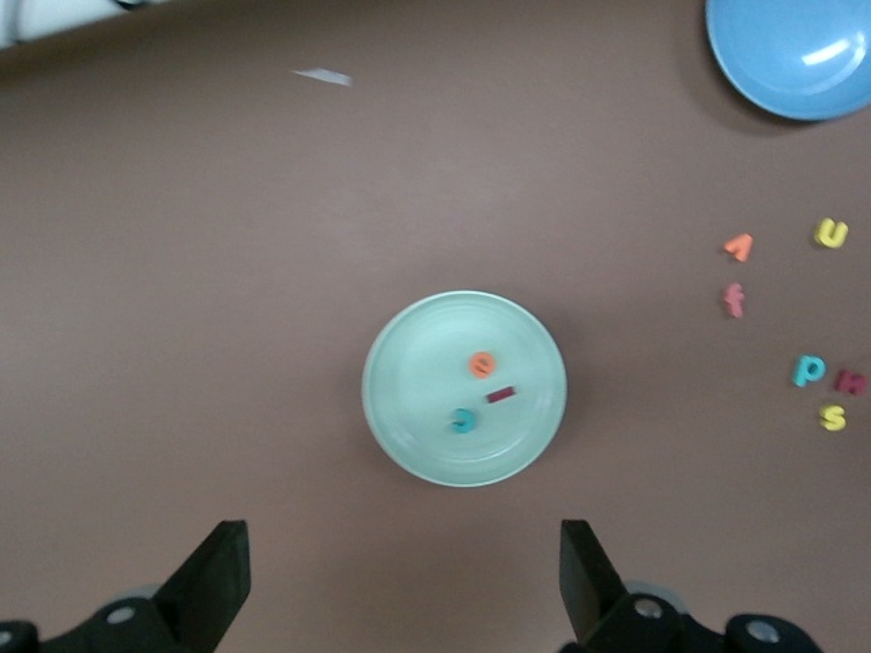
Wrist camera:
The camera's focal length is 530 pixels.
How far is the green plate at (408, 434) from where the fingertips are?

Estimated at 37.8 cm.

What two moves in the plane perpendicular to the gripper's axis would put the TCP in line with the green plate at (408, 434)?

Go 2.2 cm left and 7.5 cm down.

